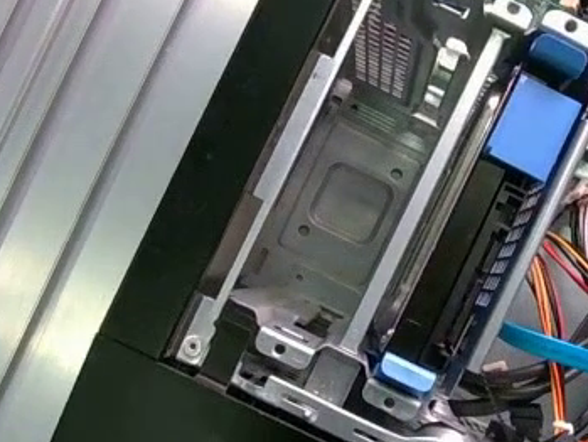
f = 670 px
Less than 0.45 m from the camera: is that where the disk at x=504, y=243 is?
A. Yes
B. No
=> A
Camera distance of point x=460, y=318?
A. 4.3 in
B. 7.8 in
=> B
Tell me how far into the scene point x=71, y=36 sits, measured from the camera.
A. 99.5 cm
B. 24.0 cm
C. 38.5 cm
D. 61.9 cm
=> C
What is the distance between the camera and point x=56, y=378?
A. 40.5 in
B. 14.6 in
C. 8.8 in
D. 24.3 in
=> B
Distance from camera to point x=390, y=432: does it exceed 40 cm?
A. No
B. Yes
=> A
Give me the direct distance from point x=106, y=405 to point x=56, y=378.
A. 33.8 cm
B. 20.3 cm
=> B
